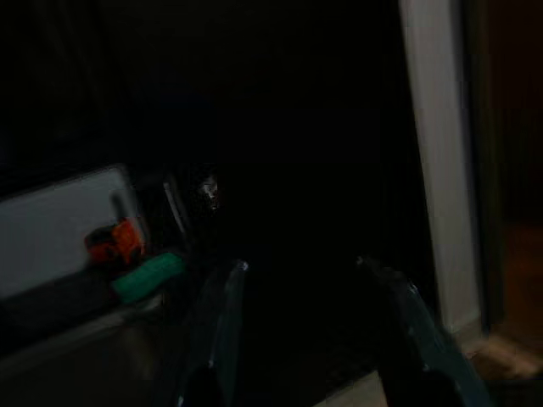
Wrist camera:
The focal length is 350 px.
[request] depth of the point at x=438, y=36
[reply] 0.884 m
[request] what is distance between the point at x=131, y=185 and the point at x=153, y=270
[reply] 0.248 m
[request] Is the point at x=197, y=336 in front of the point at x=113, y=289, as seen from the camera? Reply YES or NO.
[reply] YES
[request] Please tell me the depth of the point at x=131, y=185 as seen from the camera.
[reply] 0.748 m
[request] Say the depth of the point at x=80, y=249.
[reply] 0.691 m
